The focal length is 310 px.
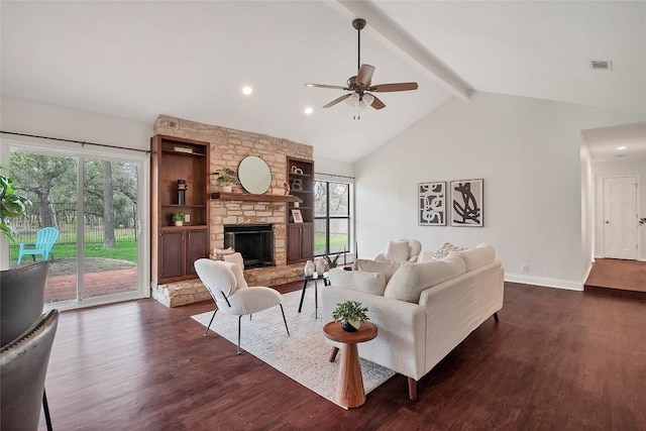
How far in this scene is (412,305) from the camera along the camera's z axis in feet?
7.52

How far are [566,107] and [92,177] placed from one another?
7677mm

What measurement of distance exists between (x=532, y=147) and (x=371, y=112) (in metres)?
3.04

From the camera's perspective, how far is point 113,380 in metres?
2.53

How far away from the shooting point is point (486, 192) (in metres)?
6.23

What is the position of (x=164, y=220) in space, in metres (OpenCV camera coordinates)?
(-2.60, 0.08, 5.07)

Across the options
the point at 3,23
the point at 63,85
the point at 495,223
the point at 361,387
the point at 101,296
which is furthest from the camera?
the point at 495,223

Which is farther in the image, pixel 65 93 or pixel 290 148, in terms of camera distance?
pixel 290 148

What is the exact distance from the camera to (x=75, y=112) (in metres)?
4.33

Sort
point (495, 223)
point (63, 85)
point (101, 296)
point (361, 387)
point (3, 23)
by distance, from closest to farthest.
point (361, 387) < point (3, 23) < point (63, 85) < point (101, 296) < point (495, 223)

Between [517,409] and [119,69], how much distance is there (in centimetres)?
527

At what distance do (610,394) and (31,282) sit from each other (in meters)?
3.91

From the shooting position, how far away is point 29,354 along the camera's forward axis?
0.81 metres

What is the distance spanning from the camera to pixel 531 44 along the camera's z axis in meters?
3.30

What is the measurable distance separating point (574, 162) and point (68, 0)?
282 inches

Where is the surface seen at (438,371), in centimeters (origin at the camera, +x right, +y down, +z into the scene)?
(99, 134, 265)

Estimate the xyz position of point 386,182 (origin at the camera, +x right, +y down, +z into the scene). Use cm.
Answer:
(160, -85, 786)

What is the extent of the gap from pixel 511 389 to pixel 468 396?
14.8 inches

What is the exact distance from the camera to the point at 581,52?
3.14m

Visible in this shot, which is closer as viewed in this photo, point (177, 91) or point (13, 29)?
point (13, 29)

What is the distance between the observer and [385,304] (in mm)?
2393

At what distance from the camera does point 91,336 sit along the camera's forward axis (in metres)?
3.41
